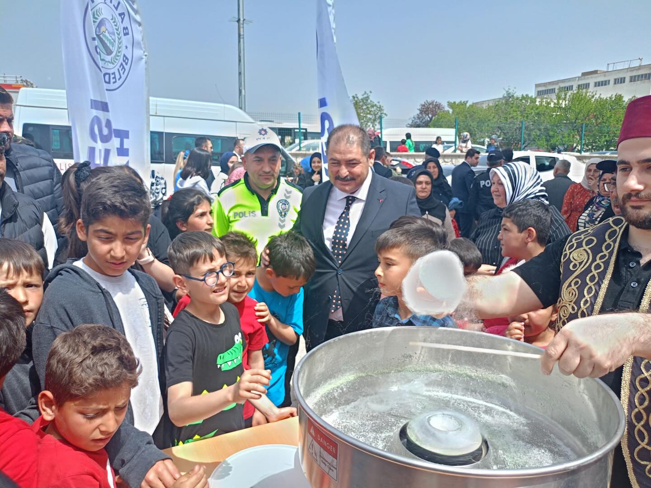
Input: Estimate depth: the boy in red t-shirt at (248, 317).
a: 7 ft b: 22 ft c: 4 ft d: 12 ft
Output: a
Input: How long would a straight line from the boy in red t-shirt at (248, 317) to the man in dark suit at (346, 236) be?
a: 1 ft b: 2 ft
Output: b
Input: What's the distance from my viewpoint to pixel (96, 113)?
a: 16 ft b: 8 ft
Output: b
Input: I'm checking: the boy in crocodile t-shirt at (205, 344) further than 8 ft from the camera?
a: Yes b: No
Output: b
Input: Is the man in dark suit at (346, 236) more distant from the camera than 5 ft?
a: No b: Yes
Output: b
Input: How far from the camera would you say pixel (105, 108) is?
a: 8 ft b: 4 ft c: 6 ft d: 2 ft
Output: a
